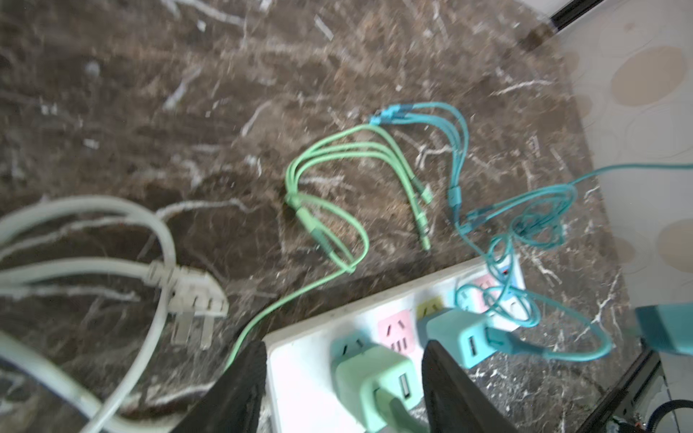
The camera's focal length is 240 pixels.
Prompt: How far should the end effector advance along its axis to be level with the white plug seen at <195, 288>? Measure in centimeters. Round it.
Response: 5 centimeters

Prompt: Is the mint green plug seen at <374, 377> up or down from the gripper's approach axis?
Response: down

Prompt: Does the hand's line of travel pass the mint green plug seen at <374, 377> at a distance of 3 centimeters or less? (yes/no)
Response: no

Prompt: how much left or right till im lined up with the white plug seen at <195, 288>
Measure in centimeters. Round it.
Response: 9 centimeters to the left

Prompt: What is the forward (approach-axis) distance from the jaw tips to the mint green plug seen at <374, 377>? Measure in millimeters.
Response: 21 millimeters

